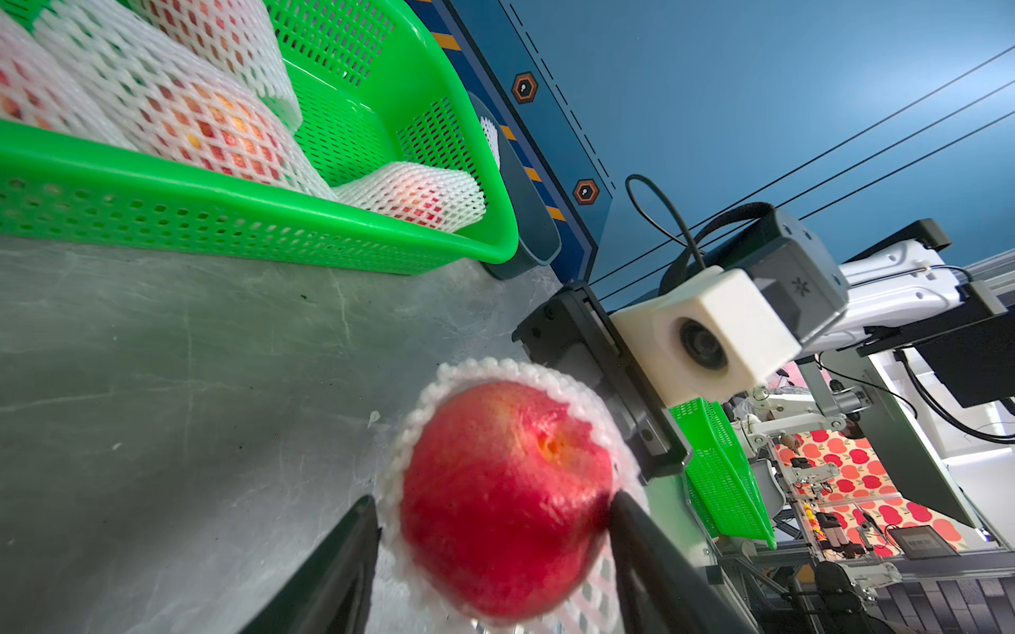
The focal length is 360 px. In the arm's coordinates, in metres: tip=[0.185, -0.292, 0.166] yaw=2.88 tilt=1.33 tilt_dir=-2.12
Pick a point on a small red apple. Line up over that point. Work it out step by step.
Small red apple: pixel (505, 493)
Where the gripper would land: (497, 512)
Error right in the image: about -0.014 m, after correcting for the viewing angle (in raw pixels, the point is right of the landing spot)
Error up in the image: about -0.001 m
Image right, in the arm's axes = (cos(yaw), sin(yaw)) = (cos(2.88), sin(2.88)) = (-0.966, 0.259)
Image up, in the arm's axes = (-sin(yaw), cos(yaw)) = (-0.259, -0.966)
Move = error right * image right + error up * image up = -0.014 * (-0.966, 0.259) + (-0.001) * (-0.259, -0.966) = (0.014, -0.003) m
New position = tip + move = (0.185, -0.292) + (0.014, -0.003) = (0.199, -0.295) m
Distance to move = sqrt(0.014^2 + (-0.003)^2) = 0.014 m
Already lined up (within 0.02 m)? 0.014 < 0.02, so yes
